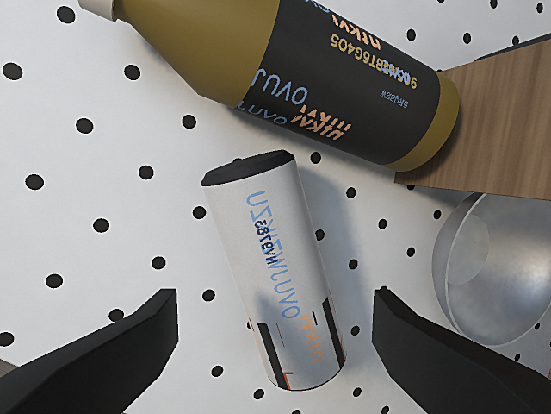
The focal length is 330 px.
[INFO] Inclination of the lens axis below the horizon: 68°
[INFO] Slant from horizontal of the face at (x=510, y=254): 43°
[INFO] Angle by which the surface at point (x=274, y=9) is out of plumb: 78°
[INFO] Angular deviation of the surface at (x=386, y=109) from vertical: 71°
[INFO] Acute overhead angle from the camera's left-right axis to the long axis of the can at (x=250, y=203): 73°
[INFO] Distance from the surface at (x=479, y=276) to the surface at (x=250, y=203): 23.8 centimetres
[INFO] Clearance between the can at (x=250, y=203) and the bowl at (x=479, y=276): 7.5 centimetres
